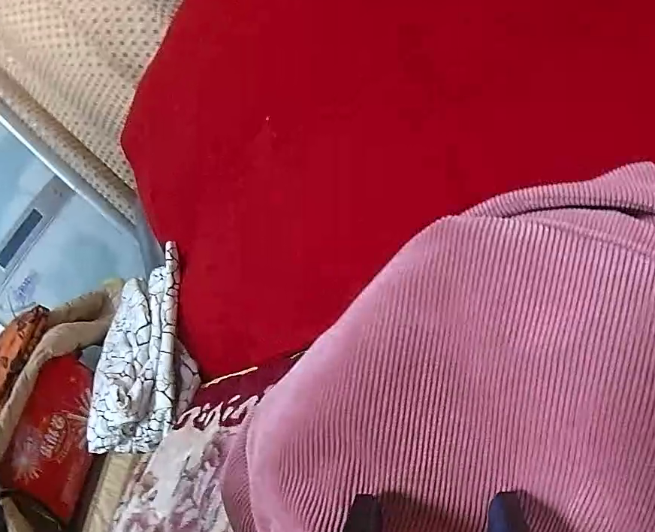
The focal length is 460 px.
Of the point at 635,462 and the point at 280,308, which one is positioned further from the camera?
the point at 280,308

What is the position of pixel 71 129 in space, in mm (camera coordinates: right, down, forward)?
(-751, -435, 1157)

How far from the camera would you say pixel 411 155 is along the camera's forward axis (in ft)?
1.130

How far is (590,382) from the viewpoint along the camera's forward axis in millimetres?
94

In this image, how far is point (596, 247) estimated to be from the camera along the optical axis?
107 mm

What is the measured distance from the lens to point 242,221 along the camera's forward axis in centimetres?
55.4

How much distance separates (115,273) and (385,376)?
1.296 metres

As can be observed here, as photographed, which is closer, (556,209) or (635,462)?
(635,462)

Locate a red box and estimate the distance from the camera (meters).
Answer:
(47, 442), 0.723 meters

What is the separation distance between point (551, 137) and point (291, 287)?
30.6 centimetres

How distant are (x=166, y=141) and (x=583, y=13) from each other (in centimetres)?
63.2

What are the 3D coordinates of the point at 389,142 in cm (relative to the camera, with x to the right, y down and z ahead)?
(4.5, -10.0, 36.0)

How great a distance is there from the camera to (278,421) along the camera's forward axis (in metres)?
0.138

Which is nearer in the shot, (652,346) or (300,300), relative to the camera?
(652,346)

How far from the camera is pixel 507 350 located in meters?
0.112

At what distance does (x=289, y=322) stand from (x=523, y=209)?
0.387 metres

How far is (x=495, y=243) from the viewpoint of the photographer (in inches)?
4.94

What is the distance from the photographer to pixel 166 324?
0.729 metres
